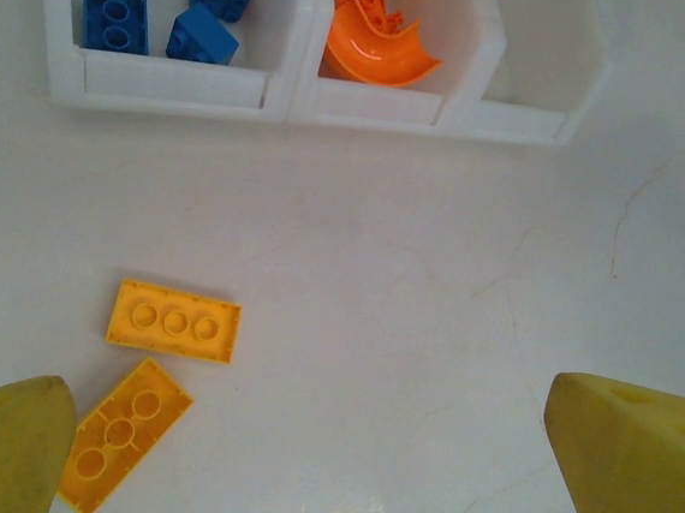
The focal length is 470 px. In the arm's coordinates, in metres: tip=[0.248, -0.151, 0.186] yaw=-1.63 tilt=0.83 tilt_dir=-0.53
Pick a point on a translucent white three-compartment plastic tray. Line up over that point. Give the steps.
Translucent white three-compartment plastic tray: at (529, 91)
Going straight down, the gripper lands at: (171, 373)
Gap right in the image: about 0.276 m
Gap up in the image: about 0.216 m
Image right, in the arm's axes = (cos(yaw), sin(yaw)) = (cos(-1.63), sin(-1.63)) = (-0.059, -0.998)
Image up, in the arm's axes = (-sin(yaw), cos(yaw)) = (0.998, -0.059)
Move = gap right * image right + gap up * image up = 0.276 * (-0.059, -0.998) + 0.216 * (0.998, -0.059) = (0.199, -0.288) m
Goal = tip + move = (0.248, -0.151) + (0.199, -0.288) = (0.447, -0.439) m
Length of the move = sqrt(0.199^2 + (-0.288)^2) = 0.350 m
Lined up before the move (within 0.02 m)? 0.350 >= 0.02, so no
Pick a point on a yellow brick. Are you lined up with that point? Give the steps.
Yellow brick: at (160, 320)
Going straight down, the gripper lands at: (171, 373)
Gap right in the image: about -0.005 m
Gap up in the image: about 0.026 m
Image right, in the arm's axes = (cos(yaw), sin(yaw)) = (cos(-1.63), sin(-1.63)) = (-0.059, -0.998)
Image up, in the arm's axes = (-sin(yaw), cos(yaw)) = (0.998, -0.059)
Move = gap right * image right + gap up * image up = -0.005 * (-0.059, -0.998) + 0.026 * (0.998, -0.059) = (0.026, 0.003) m
Goal = tip + move = (0.248, -0.151) + (0.026, 0.003) = (0.274, -0.148) m
Length of the move = sqrt(0.026^2 + 0.003^2) = 0.026 m
Lined up (within 0.02 m)? 0.026 >= 0.02, so no
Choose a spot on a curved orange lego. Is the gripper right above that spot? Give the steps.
Curved orange lego: at (365, 55)
Going straight down, the gripper lands at: (171, 373)
Gap right in the image: about 0.099 m
Gap up in the image: about 0.183 m
Image right, in the arm's axes = (cos(yaw), sin(yaw)) = (cos(-1.63), sin(-1.63)) = (-0.059, -0.998)
Image up, in the arm's axes = (-sin(yaw), cos(yaw)) = (0.998, -0.059)
Move = gap right * image right + gap up * image up = 0.099 * (-0.059, -0.998) + 0.183 * (0.998, -0.059) = (0.177, -0.110) m
Goal = tip + move = (0.248, -0.151) + (0.177, -0.110) = (0.425, -0.261) m
Length of the move = sqrt(0.177^2 + (-0.110)^2) = 0.208 m
Lined up (within 0.02 m)? 0.208 >= 0.02, so no
